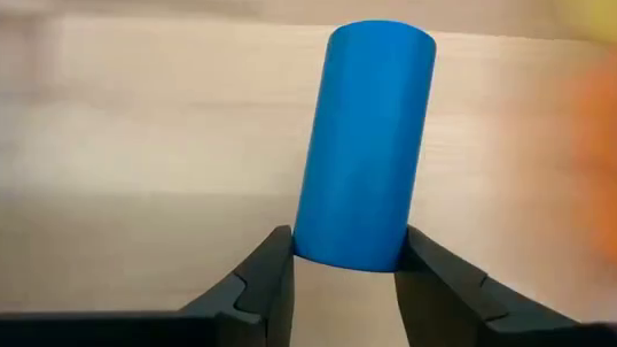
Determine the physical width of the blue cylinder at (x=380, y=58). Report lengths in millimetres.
The blue cylinder at (x=380, y=58) is roughly 28 millimetres across.

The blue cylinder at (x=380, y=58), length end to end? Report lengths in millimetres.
The estimate for the length of the blue cylinder at (x=380, y=58) is 63 millimetres.

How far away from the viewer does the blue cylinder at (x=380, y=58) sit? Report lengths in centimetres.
From the lens, the blue cylinder at (x=380, y=58) is about 9.4 centimetres away.

